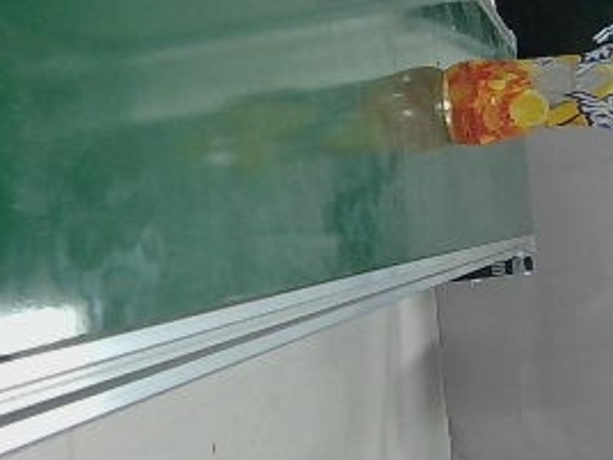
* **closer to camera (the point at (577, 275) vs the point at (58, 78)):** the point at (58, 78)
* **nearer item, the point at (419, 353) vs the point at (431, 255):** the point at (431, 255)
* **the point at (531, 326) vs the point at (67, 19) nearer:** the point at (67, 19)
